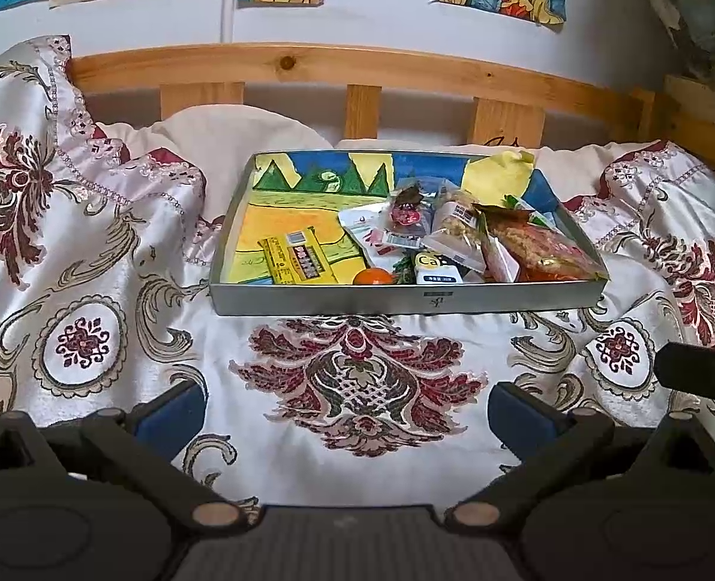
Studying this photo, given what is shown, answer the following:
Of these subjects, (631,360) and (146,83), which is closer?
(631,360)

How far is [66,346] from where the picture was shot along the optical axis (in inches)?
9.08

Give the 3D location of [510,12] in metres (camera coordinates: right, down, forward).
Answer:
(0.247, -0.440, 0.578)

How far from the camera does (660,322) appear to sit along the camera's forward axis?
297 millimetres

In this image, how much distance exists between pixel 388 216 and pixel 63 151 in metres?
0.367

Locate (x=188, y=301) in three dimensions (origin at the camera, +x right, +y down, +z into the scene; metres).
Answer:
(-0.148, 0.010, 0.371)

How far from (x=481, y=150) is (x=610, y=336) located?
0.389 metres

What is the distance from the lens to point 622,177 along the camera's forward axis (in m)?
0.482

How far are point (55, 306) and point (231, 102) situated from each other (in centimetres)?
39.9

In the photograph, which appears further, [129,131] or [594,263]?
[129,131]

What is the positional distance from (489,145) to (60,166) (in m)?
0.564

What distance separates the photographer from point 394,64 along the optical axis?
21.53 inches

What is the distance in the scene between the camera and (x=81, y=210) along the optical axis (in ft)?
1.260

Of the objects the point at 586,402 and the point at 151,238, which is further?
the point at 151,238

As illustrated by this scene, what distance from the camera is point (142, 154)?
0.450 metres

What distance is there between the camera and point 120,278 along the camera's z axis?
28.9 cm

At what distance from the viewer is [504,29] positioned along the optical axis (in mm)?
593

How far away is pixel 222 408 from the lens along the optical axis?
263 millimetres

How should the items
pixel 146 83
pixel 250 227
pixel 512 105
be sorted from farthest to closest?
pixel 512 105 → pixel 146 83 → pixel 250 227

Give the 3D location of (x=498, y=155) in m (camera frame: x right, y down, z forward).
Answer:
(0.182, -0.172, 0.534)

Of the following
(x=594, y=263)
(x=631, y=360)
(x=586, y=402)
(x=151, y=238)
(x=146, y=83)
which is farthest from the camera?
(x=146, y=83)

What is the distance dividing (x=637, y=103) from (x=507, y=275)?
531 millimetres

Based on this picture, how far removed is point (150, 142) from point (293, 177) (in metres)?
0.180
